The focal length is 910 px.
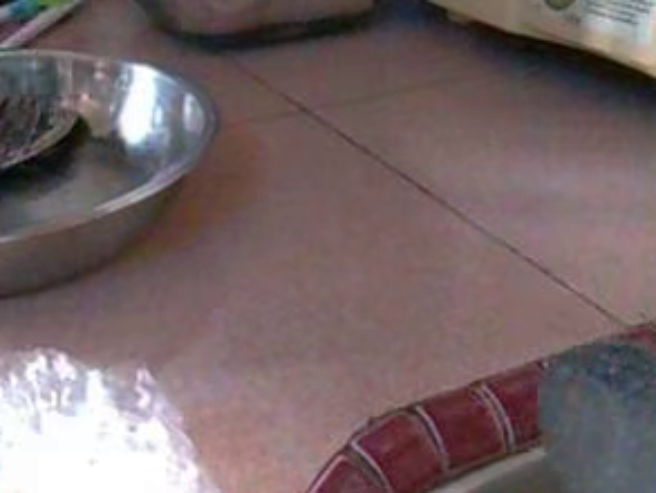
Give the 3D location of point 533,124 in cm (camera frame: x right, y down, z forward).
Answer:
(7.8, -4.6, 36.4)

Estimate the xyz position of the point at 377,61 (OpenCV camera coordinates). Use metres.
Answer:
(0.021, -0.084, 0.427)

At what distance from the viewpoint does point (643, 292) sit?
26.5 cm

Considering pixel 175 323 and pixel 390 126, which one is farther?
pixel 390 126

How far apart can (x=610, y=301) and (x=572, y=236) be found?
0.117 feet

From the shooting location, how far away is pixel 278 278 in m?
0.267

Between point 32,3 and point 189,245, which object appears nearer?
point 189,245

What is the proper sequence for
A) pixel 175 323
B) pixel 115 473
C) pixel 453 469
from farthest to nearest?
pixel 175 323 > pixel 453 469 > pixel 115 473

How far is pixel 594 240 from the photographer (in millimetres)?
288

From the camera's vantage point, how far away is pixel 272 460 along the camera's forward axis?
20.0 centimetres

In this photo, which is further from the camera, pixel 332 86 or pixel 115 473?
pixel 332 86

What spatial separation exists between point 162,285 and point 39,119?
9.1cm

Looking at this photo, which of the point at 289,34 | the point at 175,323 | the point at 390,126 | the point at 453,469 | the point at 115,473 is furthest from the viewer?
the point at 289,34

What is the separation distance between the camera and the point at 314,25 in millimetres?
450

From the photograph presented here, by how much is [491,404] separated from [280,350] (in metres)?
0.056

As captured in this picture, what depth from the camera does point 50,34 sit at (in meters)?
0.463

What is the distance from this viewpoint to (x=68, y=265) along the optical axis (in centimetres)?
25.3

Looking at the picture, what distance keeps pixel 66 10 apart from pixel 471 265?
1.018ft

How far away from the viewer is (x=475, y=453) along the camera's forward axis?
21.3 cm

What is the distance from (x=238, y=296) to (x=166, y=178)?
4.1 centimetres

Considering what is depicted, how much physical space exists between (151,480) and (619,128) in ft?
0.861

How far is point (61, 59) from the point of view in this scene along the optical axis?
32.3 centimetres

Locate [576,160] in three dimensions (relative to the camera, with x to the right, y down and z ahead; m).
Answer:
(0.088, -0.030, 0.337)
